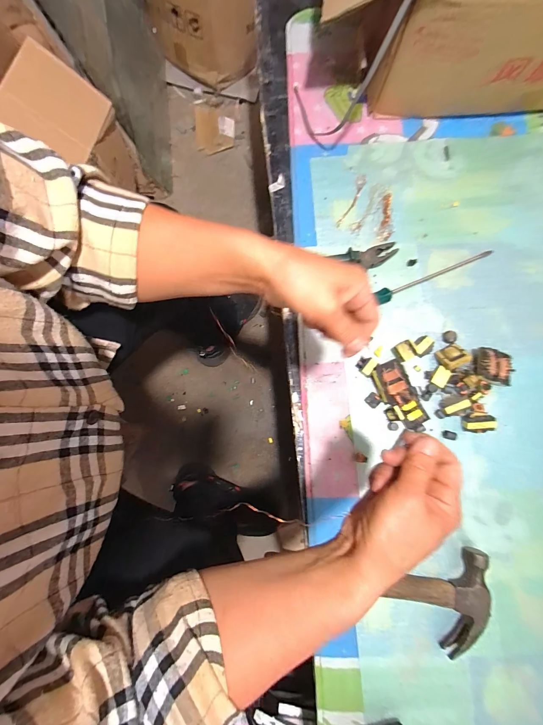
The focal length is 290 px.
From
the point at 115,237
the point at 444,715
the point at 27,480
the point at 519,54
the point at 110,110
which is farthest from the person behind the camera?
the point at 110,110

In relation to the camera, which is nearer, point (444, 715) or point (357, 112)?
point (444, 715)

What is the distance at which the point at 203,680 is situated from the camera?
19.6 cm

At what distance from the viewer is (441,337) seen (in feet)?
1.552

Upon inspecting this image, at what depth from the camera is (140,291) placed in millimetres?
279

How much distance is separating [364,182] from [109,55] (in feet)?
2.127

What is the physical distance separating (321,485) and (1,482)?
37.0cm

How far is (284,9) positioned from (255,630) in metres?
1.057

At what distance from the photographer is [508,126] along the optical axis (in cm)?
53.8

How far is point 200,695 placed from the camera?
192 mm

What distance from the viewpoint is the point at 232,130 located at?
0.887m

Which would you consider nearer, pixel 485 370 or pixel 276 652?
pixel 276 652

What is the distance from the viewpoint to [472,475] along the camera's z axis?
0.435 meters

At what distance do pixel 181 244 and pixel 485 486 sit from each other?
1.716 ft

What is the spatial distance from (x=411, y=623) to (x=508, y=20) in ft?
2.712

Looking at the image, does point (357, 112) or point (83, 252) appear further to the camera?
point (357, 112)

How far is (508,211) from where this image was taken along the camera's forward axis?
1.698 ft

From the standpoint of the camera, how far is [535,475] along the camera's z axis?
0.444 metres

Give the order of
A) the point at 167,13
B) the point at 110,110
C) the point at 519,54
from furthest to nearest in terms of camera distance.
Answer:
the point at 167,13
the point at 110,110
the point at 519,54

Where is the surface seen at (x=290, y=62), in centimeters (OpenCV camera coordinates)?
(3.8, -59.5, 57.9)

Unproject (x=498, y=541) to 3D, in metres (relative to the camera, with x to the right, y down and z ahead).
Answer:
(0.325, 0.257, 0.417)

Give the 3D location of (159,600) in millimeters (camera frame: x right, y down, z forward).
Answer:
(-91, 192, 235)

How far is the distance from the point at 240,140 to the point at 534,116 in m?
0.713
